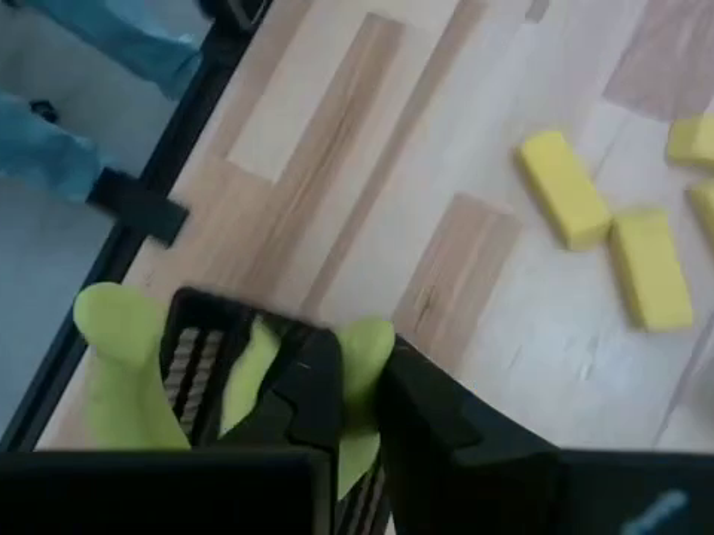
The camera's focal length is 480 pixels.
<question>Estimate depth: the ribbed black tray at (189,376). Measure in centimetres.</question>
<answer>20.5</answer>
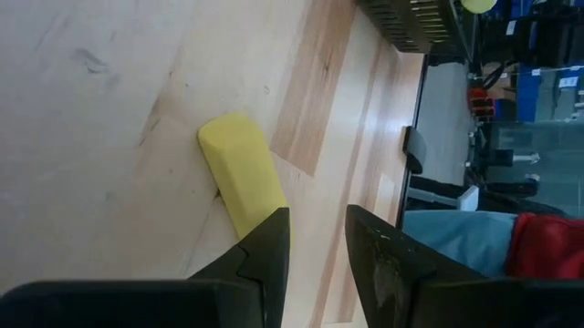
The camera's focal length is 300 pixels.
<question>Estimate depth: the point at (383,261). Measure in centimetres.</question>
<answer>7.3</answer>
